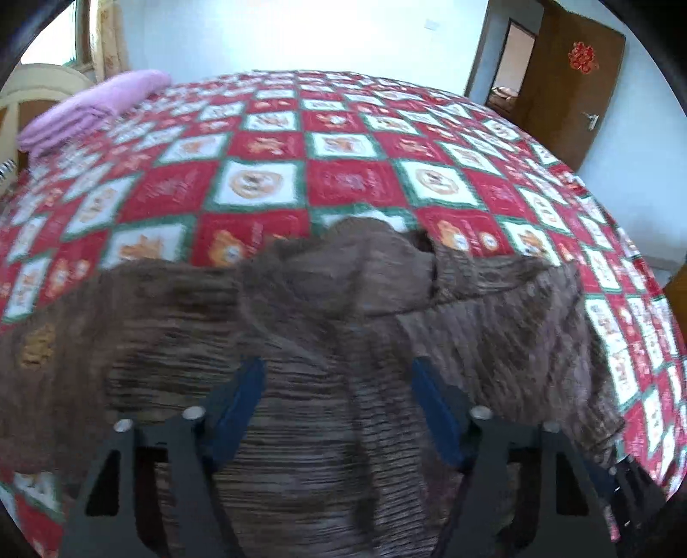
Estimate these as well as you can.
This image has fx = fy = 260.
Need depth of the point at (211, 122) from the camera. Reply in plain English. The range from the camera to the point at (211, 122) is 33.8 cm.
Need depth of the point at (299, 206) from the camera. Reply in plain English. The range from the camera to the point at (299, 206) is 22.5 cm.
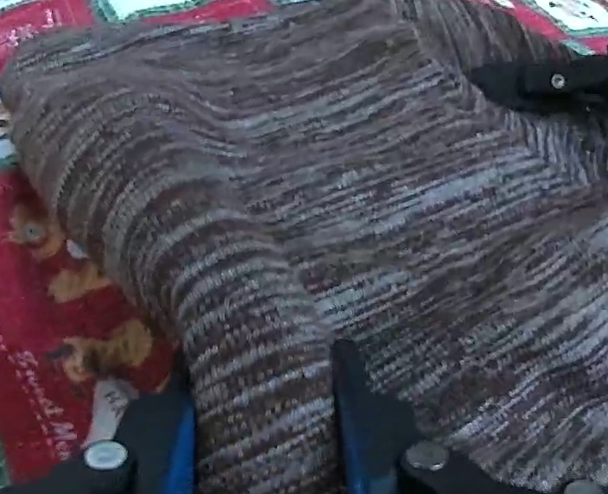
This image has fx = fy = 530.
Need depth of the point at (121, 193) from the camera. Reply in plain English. The range from the camera to the point at (121, 193) is 13.5 cm.
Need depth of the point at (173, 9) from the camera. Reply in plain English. The range from the camera to the point at (173, 9) is 28.1 cm.
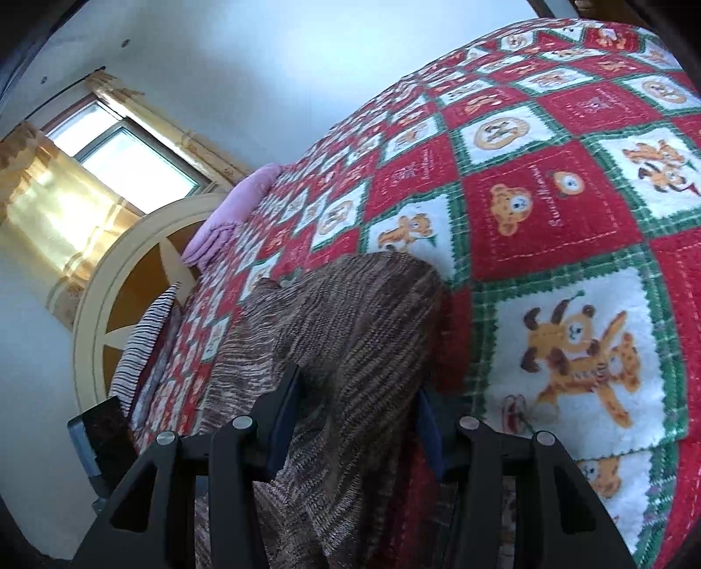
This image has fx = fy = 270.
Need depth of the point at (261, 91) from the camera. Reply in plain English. The range from the camera to the point at (261, 91) is 153.2 cm.
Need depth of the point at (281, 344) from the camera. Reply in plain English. The range from the camera to the point at (281, 344) is 14.9 cm.
